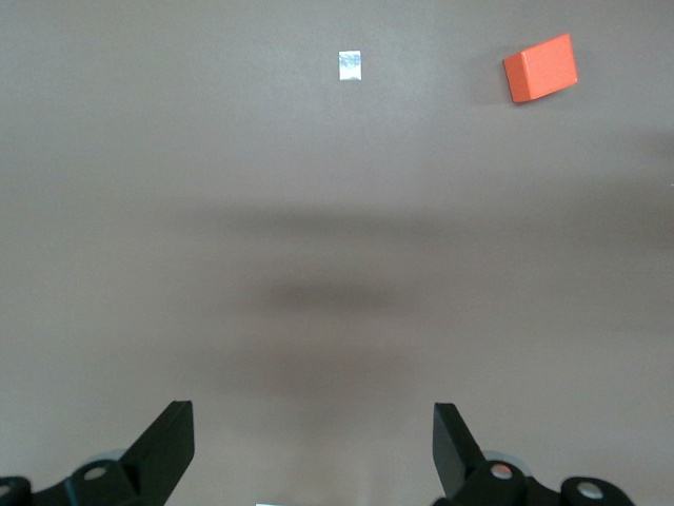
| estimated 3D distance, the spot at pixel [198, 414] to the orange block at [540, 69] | 61 centimeters |
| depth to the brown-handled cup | can't see any brown-handled cup |
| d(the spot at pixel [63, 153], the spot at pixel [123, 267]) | 15 centimeters |
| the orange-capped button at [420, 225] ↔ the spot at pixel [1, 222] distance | orange-capped button not visible |
